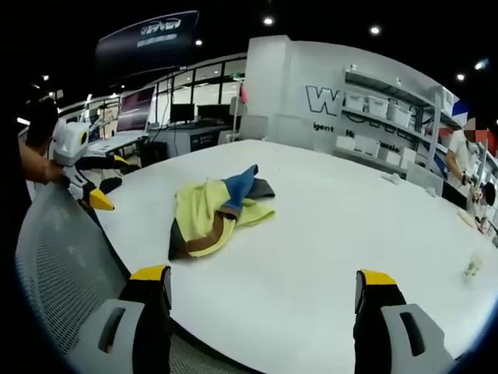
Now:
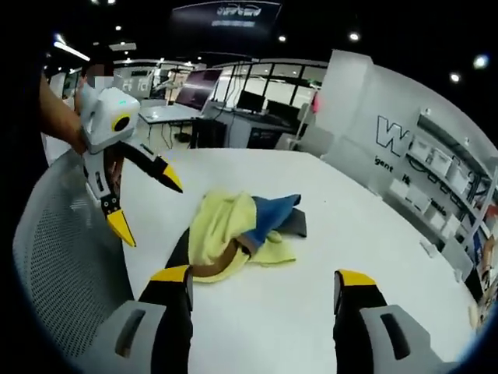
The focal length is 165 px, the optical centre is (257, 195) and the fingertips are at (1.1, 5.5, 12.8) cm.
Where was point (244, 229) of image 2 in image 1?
[222, 202]
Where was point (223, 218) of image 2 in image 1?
[201, 201]
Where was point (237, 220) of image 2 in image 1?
[213, 197]
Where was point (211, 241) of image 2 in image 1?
[199, 220]
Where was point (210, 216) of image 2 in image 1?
[189, 203]
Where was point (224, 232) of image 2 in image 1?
[207, 209]
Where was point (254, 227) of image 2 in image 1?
[229, 198]
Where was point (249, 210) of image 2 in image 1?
[219, 187]
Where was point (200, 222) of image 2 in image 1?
[182, 211]
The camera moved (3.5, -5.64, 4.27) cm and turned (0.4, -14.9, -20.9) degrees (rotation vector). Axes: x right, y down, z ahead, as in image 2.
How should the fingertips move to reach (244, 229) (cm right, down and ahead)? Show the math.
Match in image 1: (222, 202)
Lens distortion: small
Corrected for the turn = (222, 202) rotated by (-0.4, 14.9, 20.9) degrees = (264, 198)
Disparity in y = 198 - 229 = -31 px
Pixels from centre = 198 - 195 = 3 px
Depth = (focal length * move down - pixels from centre * move ahead) / disparity = (165 * (-5.64) - 3 * 4.27) / (-31) = (-930.6 - 12.81) / (-31) = -943.41 / (-31) = 30.4 cm
Right of the camera ~ -2.5 cm
Down from the camera ~ 6.5 cm
Offset = (right, down, depth) - fingertips = (-2.5, 6.5, 30.4) - (1.1, 5.5, 12.8) = (-3.6, 1.0, 17.6) cm
Between the fingers? no
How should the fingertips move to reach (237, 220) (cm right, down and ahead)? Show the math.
Match in image 1: (213, 197)
Lens distortion: small
Corrected for the turn = (213, 197) rotated by (-0.4, 14.9, 20.9) degrees = (258, 190)
Disparity in y = 190 - 220 = -30 px
Pixels from centre = 190 - 195 = -5 px
Depth = (focal length * move down - pixels from centre * move ahead) / disparity = (165 * (-5.64) - (-5) * 4.27) / (-30) = (-930.6 - (-21.35)) / (-30) = -909.25 / (-30) = 30.3 cm
Right of the camera ~ -3.8 cm
Down from the camera ~ 4.7 cm
Offset = (right, down, depth) - fingertips = (-3.8, 4.7, 30.3) - (1.1, 5.5, 12.8) = (-4.9, -0.8, 17.5) cm
Between the fingers? no
